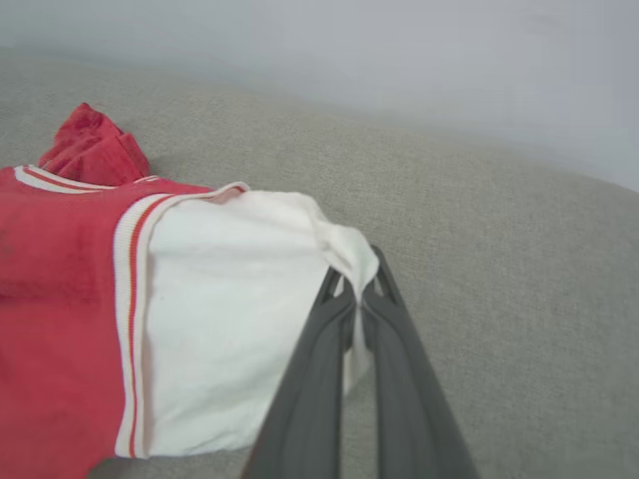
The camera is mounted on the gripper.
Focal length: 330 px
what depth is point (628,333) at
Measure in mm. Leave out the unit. 201
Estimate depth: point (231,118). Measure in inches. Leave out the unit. 12.9
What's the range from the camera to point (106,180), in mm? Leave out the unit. 256
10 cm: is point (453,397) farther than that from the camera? Yes
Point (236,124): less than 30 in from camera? Yes
